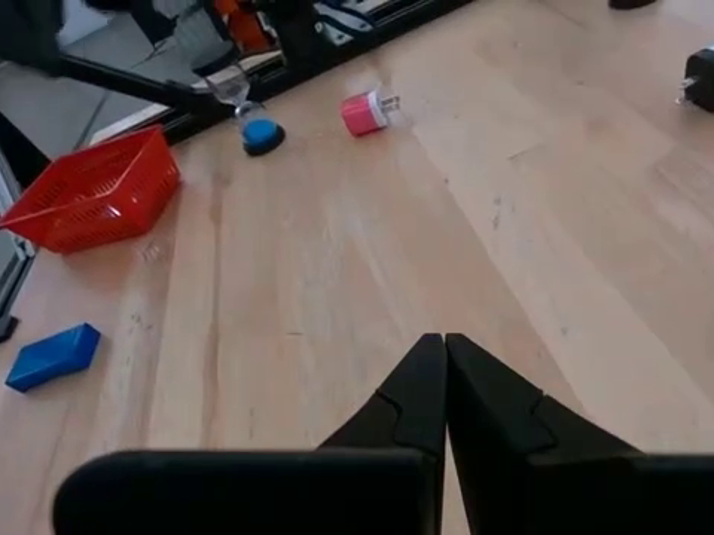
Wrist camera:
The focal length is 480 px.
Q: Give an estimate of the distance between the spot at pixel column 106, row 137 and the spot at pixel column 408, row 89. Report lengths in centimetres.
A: 43.8 cm.
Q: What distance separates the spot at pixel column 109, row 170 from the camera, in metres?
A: 0.550 m.
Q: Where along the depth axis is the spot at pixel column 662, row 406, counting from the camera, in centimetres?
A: 19.4 cm.
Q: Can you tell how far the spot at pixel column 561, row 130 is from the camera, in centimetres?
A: 34.1 cm.
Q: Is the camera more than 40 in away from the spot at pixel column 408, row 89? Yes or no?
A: No.
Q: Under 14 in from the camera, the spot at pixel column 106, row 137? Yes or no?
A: No.
